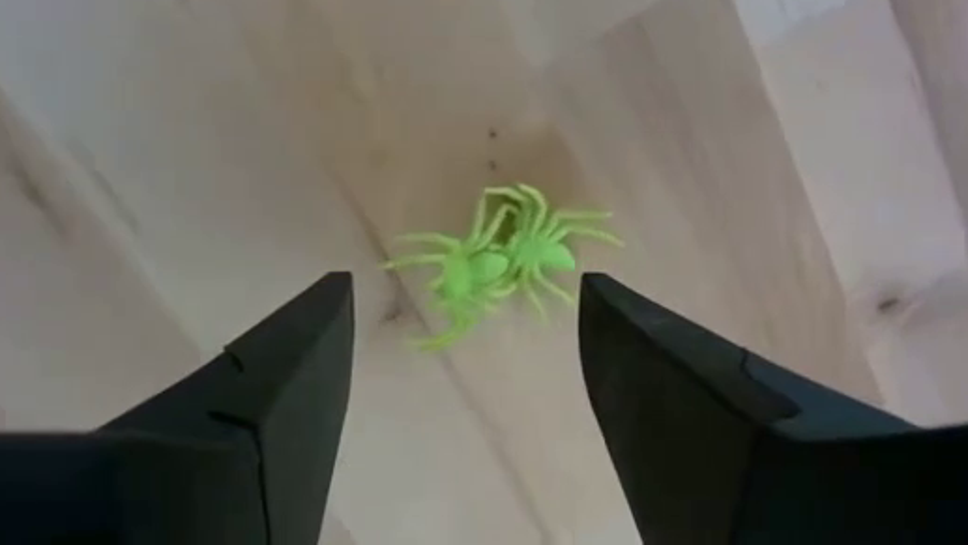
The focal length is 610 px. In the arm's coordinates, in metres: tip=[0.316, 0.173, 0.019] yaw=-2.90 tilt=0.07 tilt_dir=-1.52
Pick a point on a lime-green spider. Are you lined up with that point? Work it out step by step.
Lime-green spider: pixel (543, 227)
Where the gripper would land: (472, 265)
Gap right in the picture ~ 0.015 m
Gap up in the picture ~ 0.007 m
Picture right, in the arm's axes = (cos(yaw), sin(yaw)) = (cos(-2.90), sin(-2.90)) = (-0.971, -0.239)
Picture up, in the arm's axes = (-sin(yaw), cos(yaw)) = (0.239, -0.971)
Move = gap right * picture right + gap up * picture up = 0.015 * (-0.971, -0.239) + 0.007 * (0.239, -0.971) = (-0.013, -0.010) m
Target = tip + move = (0.316, 0.173) + (-0.013, -0.010) = (0.303, 0.163) m
Distance to move = sqrt((-0.013)**2 + (-0.010)**2) = 0.016 m
Lined up (within 0.02 m)? 0.016 < 0.02, so yes
